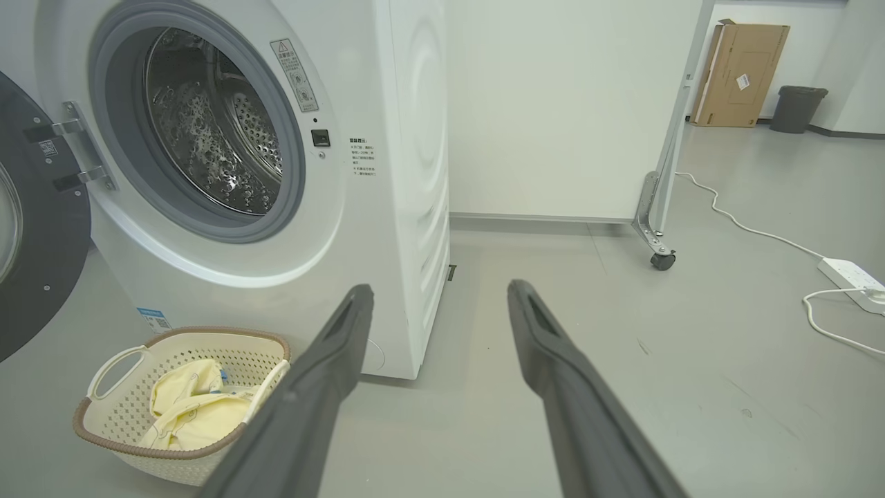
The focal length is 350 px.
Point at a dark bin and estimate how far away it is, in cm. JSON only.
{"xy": [795, 106], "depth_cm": 237.5}
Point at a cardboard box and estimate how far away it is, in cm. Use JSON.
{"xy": [740, 72], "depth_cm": 234.9}
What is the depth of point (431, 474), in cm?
52.4
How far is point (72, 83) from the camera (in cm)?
45.2
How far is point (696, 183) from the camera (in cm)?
153.0
